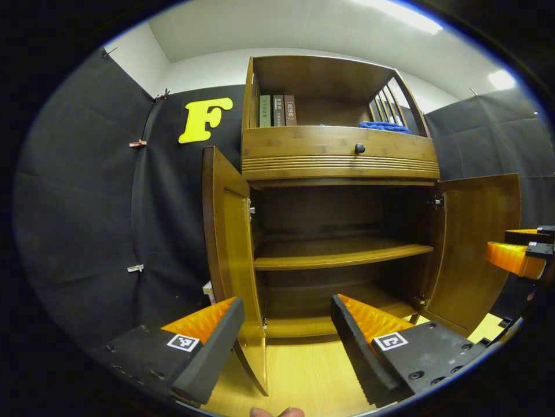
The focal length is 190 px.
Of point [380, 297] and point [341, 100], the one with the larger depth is point [341, 100].
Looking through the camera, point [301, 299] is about 692 millimetres away.
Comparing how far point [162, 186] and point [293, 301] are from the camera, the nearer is point [293, 301].
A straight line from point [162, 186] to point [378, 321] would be 1011 millimetres long.
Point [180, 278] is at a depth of 836 millimetres.
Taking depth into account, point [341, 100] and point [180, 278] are 1390 millimetres apart.
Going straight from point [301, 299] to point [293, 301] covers 36 millimetres.
